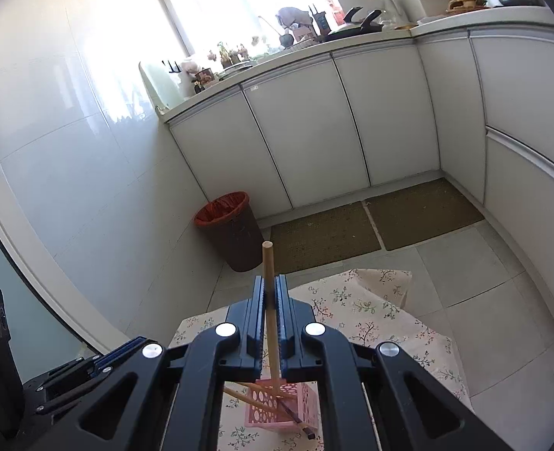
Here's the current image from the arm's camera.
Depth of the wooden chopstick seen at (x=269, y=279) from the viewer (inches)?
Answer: ~4.7 in.
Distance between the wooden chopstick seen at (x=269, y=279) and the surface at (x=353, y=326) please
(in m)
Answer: ~0.347 m.
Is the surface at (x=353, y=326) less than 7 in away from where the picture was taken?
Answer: Nope.
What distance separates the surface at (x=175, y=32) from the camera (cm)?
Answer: ~115.7 cm.
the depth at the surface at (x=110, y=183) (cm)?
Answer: ~61.8 cm.
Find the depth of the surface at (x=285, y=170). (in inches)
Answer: ~42.3 in.
